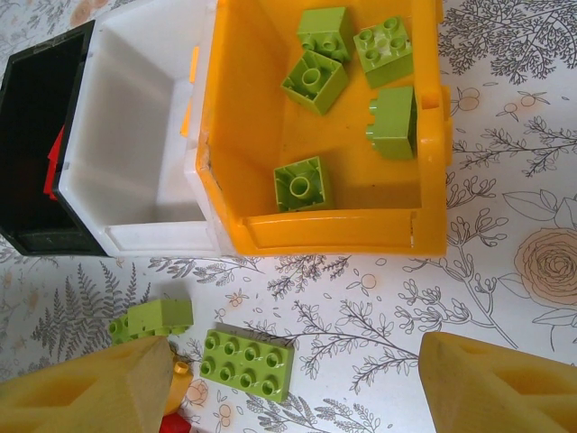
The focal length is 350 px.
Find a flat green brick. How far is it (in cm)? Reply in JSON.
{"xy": [246, 363], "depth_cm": 22.4}
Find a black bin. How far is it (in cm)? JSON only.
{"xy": [36, 135], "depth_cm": 32.9}
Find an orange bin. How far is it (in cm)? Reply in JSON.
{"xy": [334, 230], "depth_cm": 18.4}
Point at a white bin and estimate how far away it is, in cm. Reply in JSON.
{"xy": [135, 180], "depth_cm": 28.6}
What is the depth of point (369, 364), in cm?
20.2
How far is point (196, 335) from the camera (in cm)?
25.8
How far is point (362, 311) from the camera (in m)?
0.211
